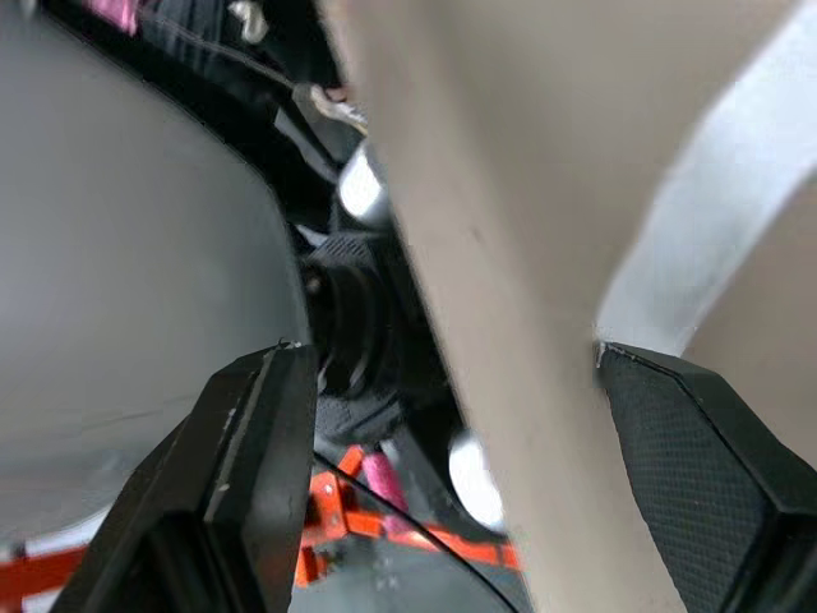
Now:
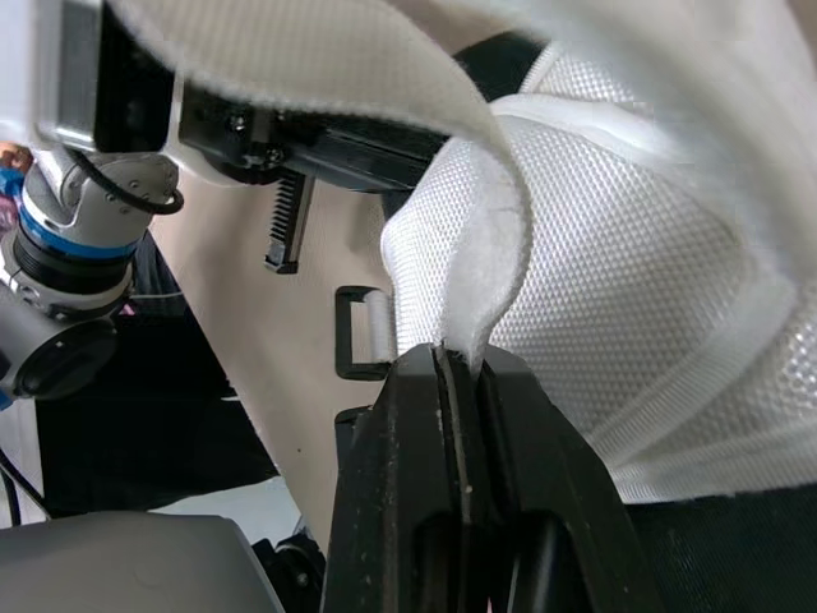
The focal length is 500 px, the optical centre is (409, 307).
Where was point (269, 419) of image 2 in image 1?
[386, 34]
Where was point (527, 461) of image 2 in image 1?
on the gripper
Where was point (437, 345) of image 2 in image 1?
moved
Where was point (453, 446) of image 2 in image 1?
on the gripper
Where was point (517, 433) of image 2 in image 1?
on the gripper
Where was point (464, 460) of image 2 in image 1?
on the gripper
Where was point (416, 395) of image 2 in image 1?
on the gripper
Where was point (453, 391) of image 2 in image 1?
on the gripper
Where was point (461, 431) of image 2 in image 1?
on the gripper
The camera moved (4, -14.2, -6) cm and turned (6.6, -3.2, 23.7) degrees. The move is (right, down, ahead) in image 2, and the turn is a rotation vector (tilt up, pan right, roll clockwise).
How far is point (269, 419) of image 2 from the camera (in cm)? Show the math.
In image 1: (386, 34)
Lens distortion: small
Without the rotation = (386, 34) rotated by (-6.6, 3.2, -23.7) degrees = (323, 129)
Shift in y = 129 - 419 = -290 px
Pixels from centre = 129 - 307 = -178 px
Depth = (focal length * move down - pixels from centre * move ahead) / shift = (500 * (-14.2) - (-178) * (-6)) / (-290) = (-7100 - 1068) / (-290) = -8168 / (-290) = 28.2 cm
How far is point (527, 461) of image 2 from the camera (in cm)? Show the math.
In image 1: it moves with the camera, so can't triangulate
Depth ≈ 6.1 cm
